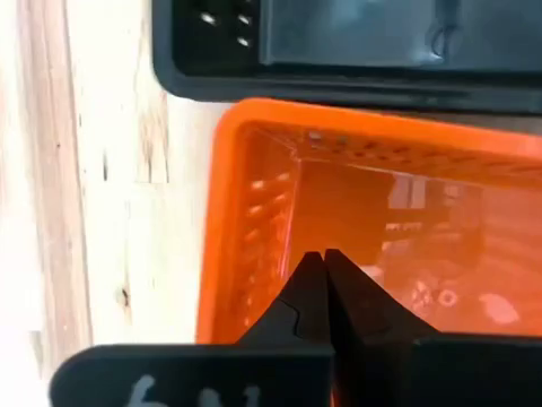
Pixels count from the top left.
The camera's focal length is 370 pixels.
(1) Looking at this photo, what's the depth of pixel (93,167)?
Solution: About 20.7 centimetres.
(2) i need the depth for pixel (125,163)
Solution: Somewhere near 20.4 centimetres.
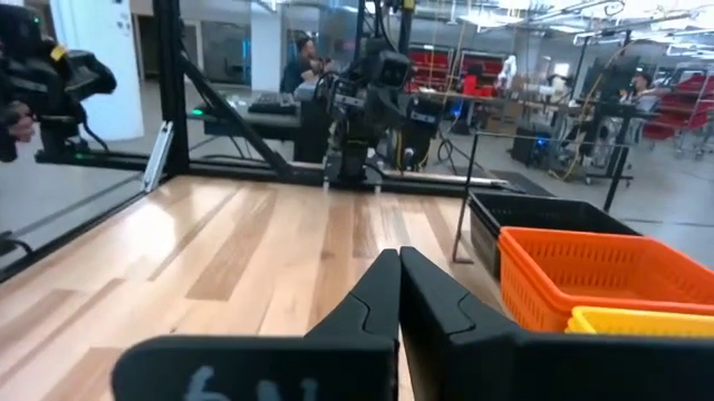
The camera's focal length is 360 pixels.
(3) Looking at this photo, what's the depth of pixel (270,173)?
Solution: About 76.1 centimetres.
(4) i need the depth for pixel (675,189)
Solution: Somewhere near 397.0 centimetres.
